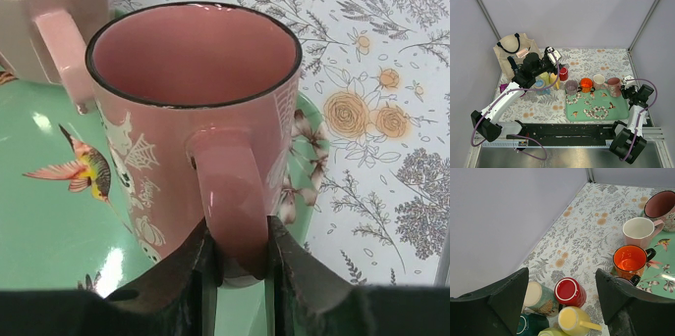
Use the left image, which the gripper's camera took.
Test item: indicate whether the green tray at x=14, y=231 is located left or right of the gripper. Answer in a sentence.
From the hand's current position, the green tray at x=14, y=231 is to the left.
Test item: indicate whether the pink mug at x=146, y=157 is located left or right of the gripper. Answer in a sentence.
From the hand's current position, the pink mug at x=146, y=157 is to the left.
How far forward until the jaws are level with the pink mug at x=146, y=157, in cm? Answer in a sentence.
Looking down the gripper's axis, the fingertips are behind the pink mug at x=146, y=157 by 1.8 cm.
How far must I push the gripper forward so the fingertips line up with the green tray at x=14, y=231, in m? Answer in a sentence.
Along the tool axis, the green tray at x=14, y=231 sits beyond the tool tip by 0.042 m.
